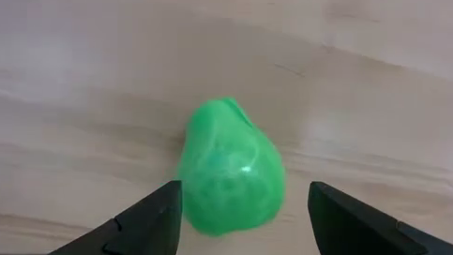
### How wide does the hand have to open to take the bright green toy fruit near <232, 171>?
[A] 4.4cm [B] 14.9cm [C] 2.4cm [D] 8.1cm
A

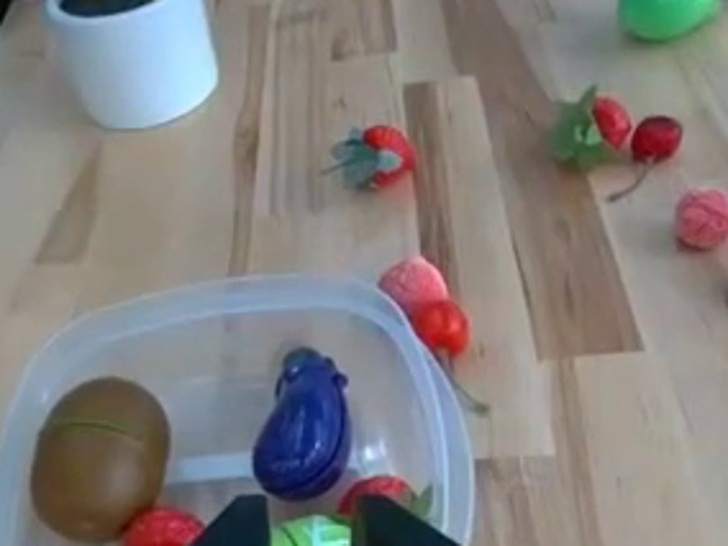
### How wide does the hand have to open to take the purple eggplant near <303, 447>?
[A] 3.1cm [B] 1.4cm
A

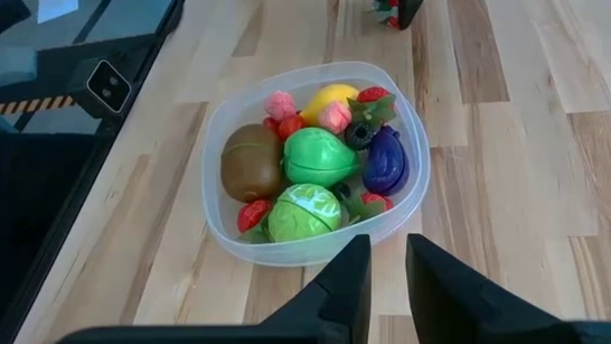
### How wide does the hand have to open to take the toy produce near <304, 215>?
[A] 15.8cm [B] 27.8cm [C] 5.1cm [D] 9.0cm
C

